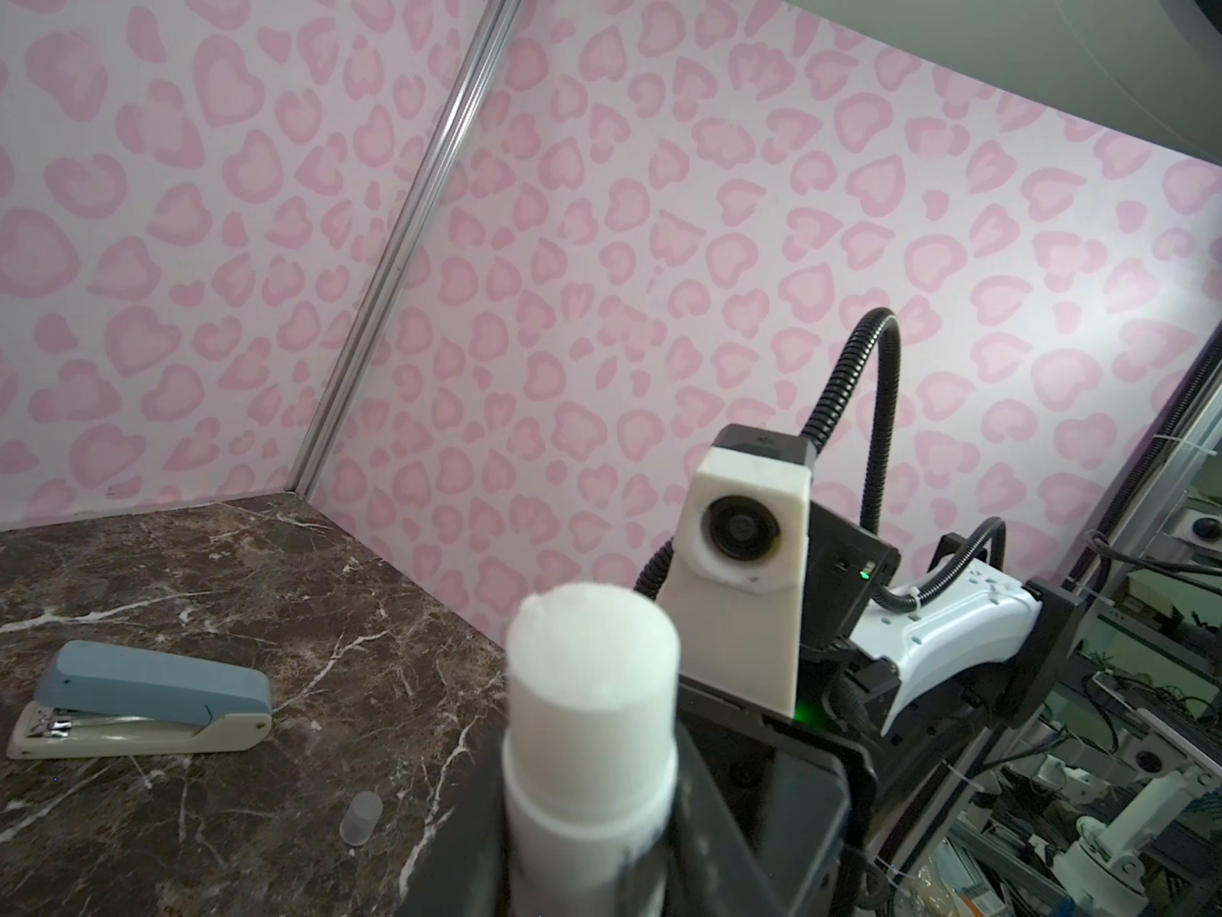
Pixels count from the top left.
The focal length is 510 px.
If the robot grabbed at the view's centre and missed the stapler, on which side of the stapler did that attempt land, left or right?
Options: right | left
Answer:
right
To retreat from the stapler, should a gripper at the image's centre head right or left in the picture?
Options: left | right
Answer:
right
